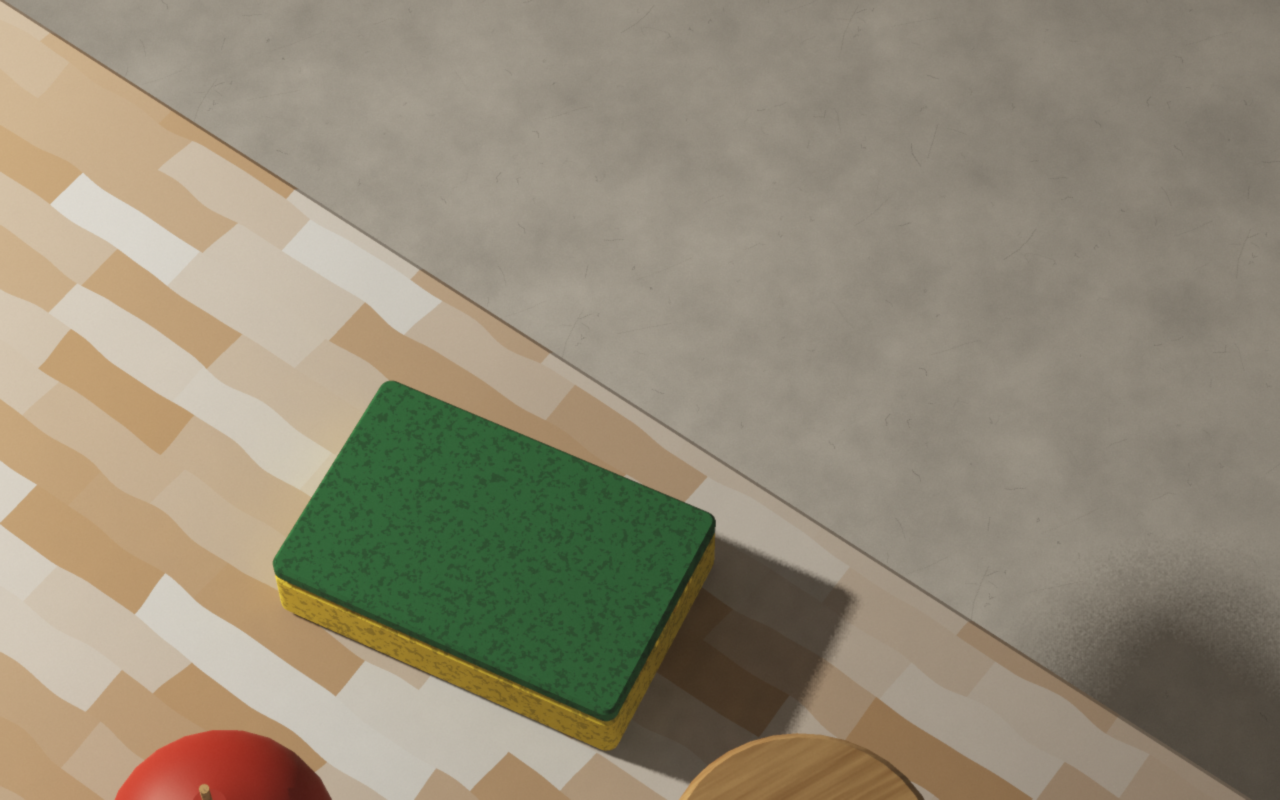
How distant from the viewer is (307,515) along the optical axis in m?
0.825

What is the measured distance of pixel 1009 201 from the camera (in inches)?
70.71

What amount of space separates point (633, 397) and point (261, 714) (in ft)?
2.991

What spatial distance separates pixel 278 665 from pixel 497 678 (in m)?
0.067

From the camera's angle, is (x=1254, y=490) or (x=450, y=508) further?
(x=1254, y=490)

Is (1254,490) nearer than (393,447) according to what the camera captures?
No

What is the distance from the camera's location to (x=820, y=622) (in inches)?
32.93

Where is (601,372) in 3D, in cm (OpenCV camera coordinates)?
(-2.3, -1.6, 173.2)

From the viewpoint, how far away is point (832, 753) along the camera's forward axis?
0.669 m

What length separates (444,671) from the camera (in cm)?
82.0

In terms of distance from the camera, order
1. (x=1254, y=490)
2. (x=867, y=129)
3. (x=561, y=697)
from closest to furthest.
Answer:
(x=561, y=697), (x=1254, y=490), (x=867, y=129)

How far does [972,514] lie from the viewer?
168.2cm

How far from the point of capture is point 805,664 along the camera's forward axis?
32.66 inches

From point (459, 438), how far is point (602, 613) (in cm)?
6.9

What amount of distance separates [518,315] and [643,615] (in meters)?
0.954

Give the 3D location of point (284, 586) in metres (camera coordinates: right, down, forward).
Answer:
(-0.100, 0.052, 0.823)

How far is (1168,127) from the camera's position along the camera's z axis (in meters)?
1.825
